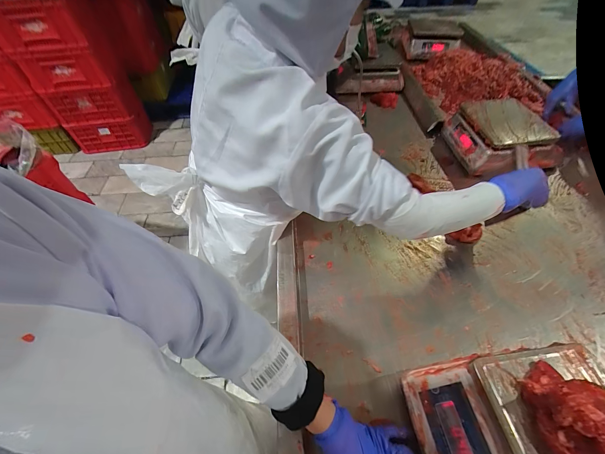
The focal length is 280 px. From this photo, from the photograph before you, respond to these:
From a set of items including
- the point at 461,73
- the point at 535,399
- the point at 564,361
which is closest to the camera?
the point at 535,399

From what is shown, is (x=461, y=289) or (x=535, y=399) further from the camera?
(x=461, y=289)

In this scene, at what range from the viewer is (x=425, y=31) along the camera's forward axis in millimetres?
1288

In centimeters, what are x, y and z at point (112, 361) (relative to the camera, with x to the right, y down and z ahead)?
(-11.4, 8.1, 16.9)

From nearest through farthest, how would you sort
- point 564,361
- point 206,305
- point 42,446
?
point 42,446, point 206,305, point 564,361

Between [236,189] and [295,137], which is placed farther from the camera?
[236,189]

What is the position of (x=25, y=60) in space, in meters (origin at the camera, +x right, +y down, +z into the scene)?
(-1.888, -1.134, 1.913)

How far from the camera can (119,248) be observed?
0.22 metres

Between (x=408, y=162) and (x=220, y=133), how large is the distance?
59.4cm

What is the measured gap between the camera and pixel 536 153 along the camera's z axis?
767 mm

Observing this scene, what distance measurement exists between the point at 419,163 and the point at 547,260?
40.7 cm

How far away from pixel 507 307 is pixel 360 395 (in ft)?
1.19

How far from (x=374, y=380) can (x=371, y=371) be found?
1.5 cm

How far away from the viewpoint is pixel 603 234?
2.277 ft

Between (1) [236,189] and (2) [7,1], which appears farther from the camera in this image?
(2) [7,1]

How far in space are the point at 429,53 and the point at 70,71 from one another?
2.40m

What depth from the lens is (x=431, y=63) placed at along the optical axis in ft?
3.89

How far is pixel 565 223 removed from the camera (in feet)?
2.34

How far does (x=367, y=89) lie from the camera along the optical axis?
108.4 cm

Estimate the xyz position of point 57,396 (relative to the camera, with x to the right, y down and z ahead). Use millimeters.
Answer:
(-117, 81, 135)

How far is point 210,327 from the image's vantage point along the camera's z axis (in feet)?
1.06

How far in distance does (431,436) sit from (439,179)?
0.64m

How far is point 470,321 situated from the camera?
0.56m
